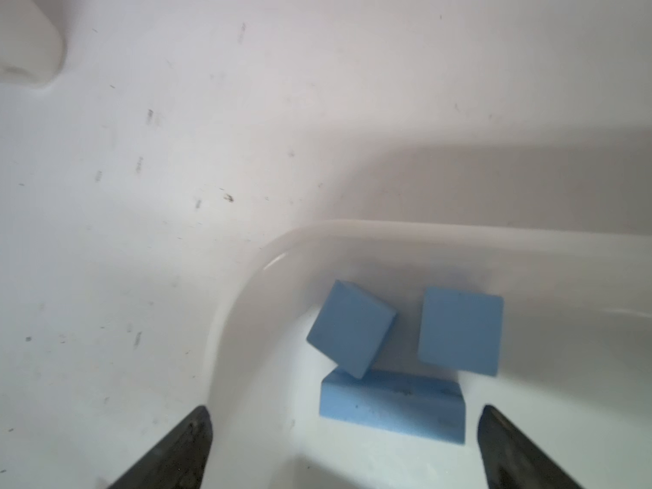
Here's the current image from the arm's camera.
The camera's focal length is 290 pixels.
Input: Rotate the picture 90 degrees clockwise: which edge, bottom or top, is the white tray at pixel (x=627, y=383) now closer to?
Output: bottom
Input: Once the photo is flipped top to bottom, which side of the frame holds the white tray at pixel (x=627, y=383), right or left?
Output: right
